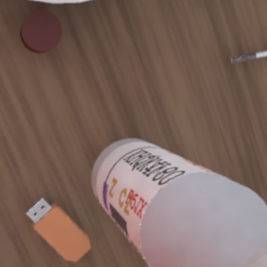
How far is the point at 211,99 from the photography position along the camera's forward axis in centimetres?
29.2

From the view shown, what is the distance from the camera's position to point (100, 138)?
27.3cm

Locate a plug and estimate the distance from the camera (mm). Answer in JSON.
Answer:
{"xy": [58, 229], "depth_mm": 263}

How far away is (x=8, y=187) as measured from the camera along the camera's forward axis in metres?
0.259

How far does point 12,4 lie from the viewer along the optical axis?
0.806 ft

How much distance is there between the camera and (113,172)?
0.771 ft

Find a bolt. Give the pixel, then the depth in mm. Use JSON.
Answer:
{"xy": [256, 55], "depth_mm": 291}

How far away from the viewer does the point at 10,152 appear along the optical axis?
25.6cm

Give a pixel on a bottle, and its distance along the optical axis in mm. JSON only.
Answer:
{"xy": [219, 248], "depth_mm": 145}

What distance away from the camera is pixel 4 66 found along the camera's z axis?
9.79 inches

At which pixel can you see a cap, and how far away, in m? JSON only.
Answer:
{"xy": [40, 31], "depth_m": 0.233}
